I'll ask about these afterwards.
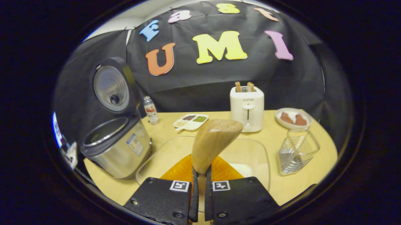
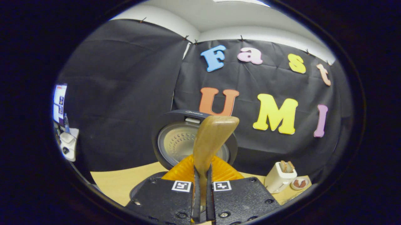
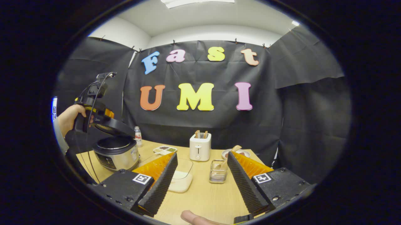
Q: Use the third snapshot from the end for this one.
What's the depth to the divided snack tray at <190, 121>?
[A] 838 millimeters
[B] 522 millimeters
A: B
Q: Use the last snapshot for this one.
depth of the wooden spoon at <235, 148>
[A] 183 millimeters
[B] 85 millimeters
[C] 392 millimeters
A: C
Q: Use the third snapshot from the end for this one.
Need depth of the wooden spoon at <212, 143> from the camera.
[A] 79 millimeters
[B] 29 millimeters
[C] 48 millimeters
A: A
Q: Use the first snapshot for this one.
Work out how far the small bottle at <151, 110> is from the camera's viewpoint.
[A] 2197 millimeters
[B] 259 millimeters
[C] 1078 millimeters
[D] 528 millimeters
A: D
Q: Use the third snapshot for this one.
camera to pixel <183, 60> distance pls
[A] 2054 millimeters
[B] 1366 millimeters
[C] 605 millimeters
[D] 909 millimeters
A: D
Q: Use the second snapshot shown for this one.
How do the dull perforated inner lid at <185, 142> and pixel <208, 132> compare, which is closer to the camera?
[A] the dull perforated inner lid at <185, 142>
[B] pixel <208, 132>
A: B
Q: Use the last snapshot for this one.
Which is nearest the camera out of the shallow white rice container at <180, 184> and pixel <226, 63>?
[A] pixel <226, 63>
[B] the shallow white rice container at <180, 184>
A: B
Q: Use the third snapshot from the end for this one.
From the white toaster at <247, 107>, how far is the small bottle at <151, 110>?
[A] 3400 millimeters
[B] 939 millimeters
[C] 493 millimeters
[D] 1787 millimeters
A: C
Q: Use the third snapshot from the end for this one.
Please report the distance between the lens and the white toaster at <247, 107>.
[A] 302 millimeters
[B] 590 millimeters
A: A
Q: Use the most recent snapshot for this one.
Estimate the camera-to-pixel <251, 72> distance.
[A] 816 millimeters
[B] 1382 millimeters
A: A
